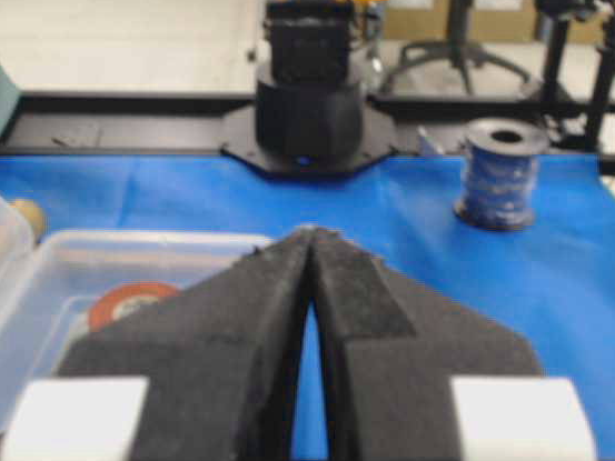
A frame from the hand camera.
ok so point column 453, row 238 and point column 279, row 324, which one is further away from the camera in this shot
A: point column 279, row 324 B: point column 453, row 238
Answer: B
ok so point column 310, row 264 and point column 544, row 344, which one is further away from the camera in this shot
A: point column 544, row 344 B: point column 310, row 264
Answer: A
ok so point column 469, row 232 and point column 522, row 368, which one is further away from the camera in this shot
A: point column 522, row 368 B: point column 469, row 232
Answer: B
